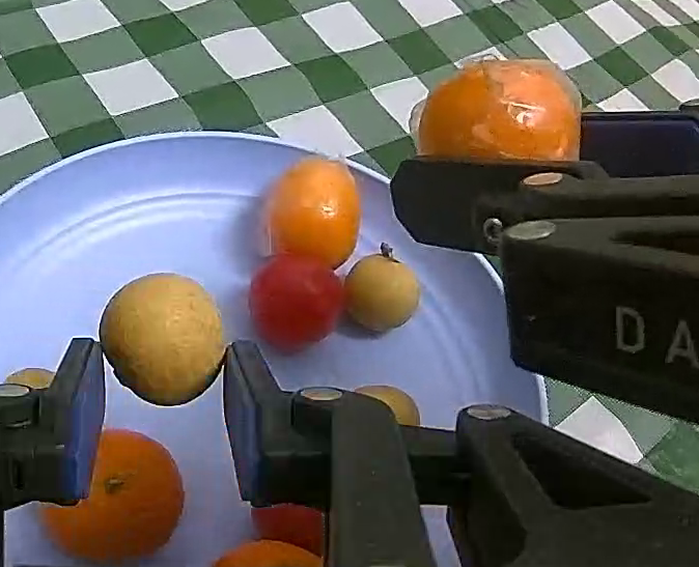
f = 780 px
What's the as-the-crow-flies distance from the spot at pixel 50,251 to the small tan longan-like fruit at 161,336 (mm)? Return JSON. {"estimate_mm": 128}
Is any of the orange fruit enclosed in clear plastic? Yes, it is
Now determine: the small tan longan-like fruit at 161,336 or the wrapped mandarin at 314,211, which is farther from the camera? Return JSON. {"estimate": "wrapped mandarin"}
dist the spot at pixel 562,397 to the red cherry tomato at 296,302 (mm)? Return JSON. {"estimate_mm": 109}
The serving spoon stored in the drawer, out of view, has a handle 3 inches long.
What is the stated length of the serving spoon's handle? 3 inches
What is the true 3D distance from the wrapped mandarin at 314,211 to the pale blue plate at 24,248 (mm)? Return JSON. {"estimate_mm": 100}
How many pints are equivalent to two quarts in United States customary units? Two quarts are equivalent to four pints.
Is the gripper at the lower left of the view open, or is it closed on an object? The gripper is closed on a round tan fruit.
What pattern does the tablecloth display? A green and white checkered pattern
